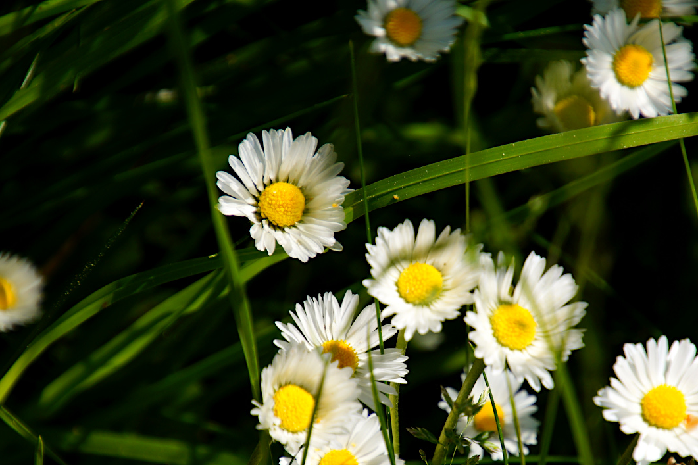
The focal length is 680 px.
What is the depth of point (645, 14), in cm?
15.9
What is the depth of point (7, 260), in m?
0.163
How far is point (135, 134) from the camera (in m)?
0.159
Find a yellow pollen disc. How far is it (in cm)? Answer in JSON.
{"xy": [281, 204], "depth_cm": 11.7}
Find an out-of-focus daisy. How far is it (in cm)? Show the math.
Pixel: (525, 318)
Edges: (502, 253), (540, 387)
Span in pixels = sqrt((540 - 502)^2 + (387 - 253)^2) = 139 px
True span ≈ 2.2 cm
Depth = focal length * true span / span in pixels = 680 * 2.2 / 139 = 10.8 cm
